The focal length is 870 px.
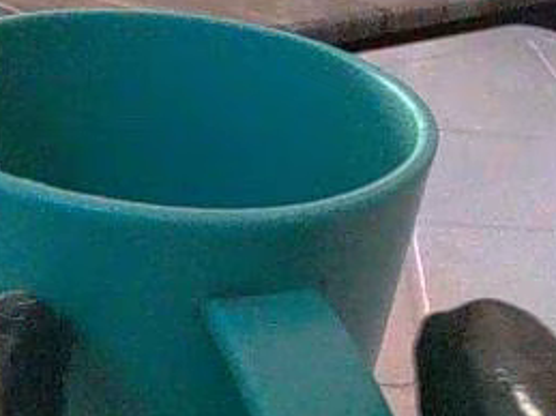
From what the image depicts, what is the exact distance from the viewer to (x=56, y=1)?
556 mm

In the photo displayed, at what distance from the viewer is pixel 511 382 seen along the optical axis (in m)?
0.08

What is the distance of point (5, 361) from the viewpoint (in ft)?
0.27

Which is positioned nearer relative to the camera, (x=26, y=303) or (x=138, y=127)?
(x=26, y=303)

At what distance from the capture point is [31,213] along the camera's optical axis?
92 millimetres

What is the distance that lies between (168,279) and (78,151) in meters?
0.08

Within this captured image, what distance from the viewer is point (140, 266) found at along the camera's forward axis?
9.3cm

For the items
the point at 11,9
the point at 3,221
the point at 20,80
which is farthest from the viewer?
the point at 11,9

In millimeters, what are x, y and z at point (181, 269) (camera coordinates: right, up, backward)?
(-10, -7, -93)

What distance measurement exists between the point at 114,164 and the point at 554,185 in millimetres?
256

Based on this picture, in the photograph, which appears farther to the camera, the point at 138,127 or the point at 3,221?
the point at 138,127

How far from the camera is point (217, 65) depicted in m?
0.17

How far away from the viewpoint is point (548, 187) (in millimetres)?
376

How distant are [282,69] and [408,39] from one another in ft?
1.69

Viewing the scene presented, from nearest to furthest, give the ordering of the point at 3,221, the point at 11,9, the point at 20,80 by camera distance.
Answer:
1. the point at 3,221
2. the point at 20,80
3. the point at 11,9

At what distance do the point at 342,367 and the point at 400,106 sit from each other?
0.217 feet

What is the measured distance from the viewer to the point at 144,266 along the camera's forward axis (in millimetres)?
93

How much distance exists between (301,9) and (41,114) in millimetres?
459

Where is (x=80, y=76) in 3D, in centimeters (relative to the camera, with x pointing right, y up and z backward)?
(-3.6, 2.4, -16.1)

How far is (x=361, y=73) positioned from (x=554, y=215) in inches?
8.61

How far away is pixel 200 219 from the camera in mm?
91

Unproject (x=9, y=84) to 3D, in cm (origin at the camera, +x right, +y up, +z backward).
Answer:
(-4.6, 2.1, -15.1)
